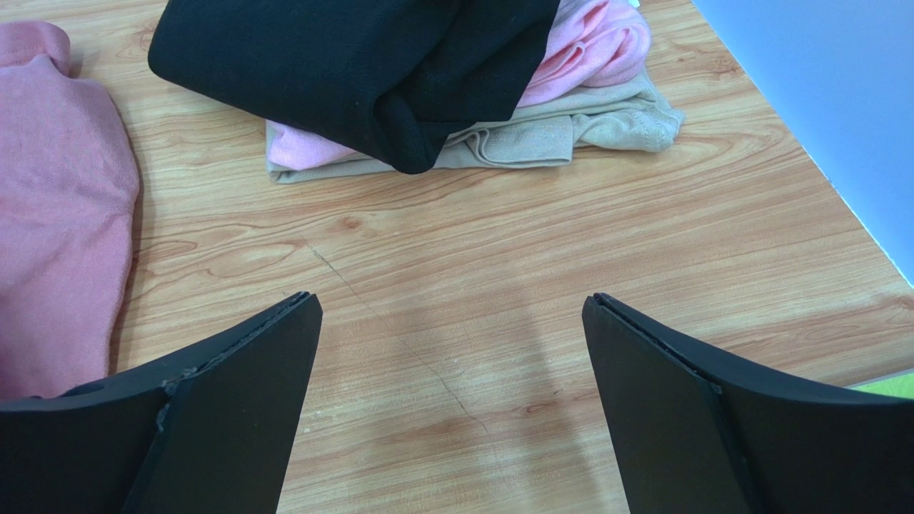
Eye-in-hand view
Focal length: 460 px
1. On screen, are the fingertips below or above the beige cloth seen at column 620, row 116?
The fingertips appear below the beige cloth seen at column 620, row 116 in the frame.
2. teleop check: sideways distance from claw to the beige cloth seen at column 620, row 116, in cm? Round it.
Looks like 9 cm to the right.
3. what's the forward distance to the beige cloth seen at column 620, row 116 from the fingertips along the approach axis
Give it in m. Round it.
0.13 m forward.
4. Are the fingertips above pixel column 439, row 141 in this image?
No.
